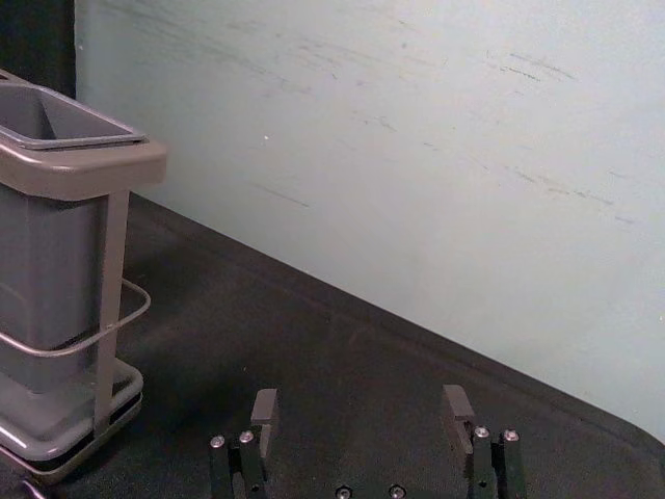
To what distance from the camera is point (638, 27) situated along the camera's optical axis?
505mm

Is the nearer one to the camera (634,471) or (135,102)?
(634,471)

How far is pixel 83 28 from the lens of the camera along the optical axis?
29.06 inches

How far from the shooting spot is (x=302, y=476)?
241 millimetres

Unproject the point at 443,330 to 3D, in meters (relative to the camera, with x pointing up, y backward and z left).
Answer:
(-0.143, -0.732, -0.199)

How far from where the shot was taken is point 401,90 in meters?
0.614

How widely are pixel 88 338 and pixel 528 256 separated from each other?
2.034 feet

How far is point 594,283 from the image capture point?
624mm

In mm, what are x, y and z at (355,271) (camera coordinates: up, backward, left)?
(-39, -744, -44)

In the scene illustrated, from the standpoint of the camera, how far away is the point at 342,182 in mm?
693

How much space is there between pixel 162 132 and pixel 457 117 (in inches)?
20.86

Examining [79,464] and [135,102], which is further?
[135,102]

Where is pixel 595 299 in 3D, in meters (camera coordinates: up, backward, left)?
(-0.077, -0.632, -0.411)

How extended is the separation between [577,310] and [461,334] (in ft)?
0.608

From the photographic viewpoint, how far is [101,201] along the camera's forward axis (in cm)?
15.3

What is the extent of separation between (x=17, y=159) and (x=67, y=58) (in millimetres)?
786

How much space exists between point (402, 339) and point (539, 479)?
0.152 metres

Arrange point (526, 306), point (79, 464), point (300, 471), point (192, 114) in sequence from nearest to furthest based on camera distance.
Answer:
1. point (79, 464)
2. point (300, 471)
3. point (526, 306)
4. point (192, 114)

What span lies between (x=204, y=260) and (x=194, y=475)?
21.7 cm

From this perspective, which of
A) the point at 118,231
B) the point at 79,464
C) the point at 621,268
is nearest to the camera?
the point at 118,231

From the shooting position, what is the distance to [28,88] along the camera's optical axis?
6.89 inches

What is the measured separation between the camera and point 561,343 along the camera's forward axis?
672 mm

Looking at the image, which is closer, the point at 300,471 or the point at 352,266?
the point at 300,471
